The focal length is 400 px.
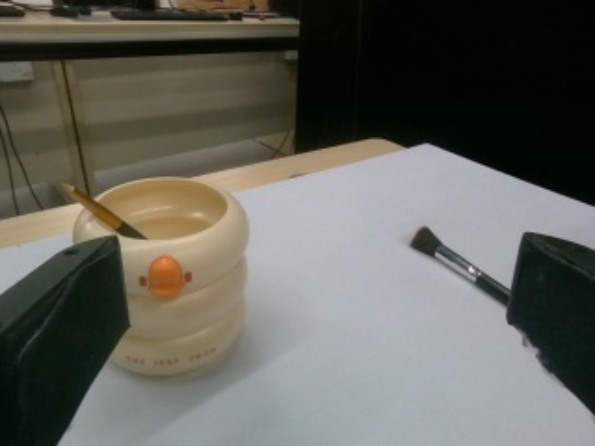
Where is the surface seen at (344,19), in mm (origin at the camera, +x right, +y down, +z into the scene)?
(164, -711, 1408)

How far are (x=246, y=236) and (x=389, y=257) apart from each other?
0.617 feet

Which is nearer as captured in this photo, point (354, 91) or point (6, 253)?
point (6, 253)

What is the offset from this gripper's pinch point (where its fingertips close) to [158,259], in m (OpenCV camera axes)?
(-0.075, 0.012, 0.087)

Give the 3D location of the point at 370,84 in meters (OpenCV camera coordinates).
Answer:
(0.272, -0.516, 1.512)

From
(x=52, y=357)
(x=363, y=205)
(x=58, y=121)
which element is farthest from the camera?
(x=58, y=121)

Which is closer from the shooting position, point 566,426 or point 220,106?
point 566,426

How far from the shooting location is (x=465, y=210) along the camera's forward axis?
1.600 ft

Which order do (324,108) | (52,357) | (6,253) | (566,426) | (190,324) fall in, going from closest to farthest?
1. (52,357)
2. (190,324)
3. (566,426)
4. (6,253)
5. (324,108)

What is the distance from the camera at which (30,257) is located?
0.33 meters

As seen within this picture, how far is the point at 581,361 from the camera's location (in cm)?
7.5

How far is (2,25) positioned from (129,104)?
44.2 centimetres

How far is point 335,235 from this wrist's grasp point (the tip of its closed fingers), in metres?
0.30

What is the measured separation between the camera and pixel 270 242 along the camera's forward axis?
38.8 centimetres

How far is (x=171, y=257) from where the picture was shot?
202mm

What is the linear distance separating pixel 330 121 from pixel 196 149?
584mm

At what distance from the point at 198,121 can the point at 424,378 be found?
5.142 feet

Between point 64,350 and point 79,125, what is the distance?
1503 mm

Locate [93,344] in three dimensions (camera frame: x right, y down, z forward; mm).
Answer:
(-39, 23, 74)

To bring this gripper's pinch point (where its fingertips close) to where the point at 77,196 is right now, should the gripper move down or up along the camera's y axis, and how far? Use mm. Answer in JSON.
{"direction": "up", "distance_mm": 21}

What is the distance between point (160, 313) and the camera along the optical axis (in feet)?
0.71

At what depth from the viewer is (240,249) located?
0.24 m

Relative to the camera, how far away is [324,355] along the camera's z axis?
0.28m

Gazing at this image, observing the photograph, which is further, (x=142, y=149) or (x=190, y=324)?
(x=142, y=149)

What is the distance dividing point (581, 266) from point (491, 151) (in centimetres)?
125.0

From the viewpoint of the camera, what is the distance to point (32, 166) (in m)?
1.28

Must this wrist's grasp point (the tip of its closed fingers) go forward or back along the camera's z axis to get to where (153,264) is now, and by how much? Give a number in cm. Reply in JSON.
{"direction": "forward", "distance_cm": 8.6}
